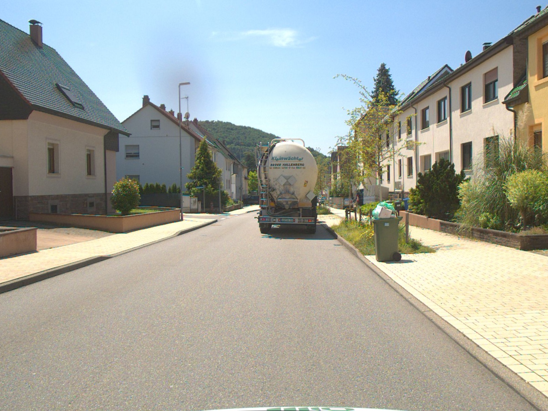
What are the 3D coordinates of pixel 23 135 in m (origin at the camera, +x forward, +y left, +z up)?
(22.47, 10.13, 2.70)

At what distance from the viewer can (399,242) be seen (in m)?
13.5

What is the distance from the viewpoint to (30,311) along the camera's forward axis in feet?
25.2

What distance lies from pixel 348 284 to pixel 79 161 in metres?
21.0

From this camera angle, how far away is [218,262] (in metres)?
13.4

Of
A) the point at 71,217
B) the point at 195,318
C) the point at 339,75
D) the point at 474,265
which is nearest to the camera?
the point at 195,318

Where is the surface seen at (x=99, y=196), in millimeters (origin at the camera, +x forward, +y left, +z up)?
(30032, 9457, 462)

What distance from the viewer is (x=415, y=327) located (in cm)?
673

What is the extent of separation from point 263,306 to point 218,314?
83cm

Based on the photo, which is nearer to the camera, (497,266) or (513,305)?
(513,305)

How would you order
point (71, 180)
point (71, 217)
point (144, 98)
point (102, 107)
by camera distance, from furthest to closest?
point (144, 98), point (102, 107), point (71, 180), point (71, 217)

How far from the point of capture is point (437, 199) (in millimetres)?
23349

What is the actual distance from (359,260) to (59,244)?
30.6ft

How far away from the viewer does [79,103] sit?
28.6 metres

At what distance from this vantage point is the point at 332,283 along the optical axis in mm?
10379

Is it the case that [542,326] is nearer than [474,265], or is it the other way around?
[542,326]

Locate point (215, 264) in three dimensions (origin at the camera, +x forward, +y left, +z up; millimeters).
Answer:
(13061, 1386, -1323)

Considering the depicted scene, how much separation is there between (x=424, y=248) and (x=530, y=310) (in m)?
7.94

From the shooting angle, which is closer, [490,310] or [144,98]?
[490,310]

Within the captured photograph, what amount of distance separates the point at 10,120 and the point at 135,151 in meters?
35.0

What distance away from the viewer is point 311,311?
7804 mm

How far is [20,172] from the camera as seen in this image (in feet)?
73.9

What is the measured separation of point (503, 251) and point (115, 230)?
49.1 ft
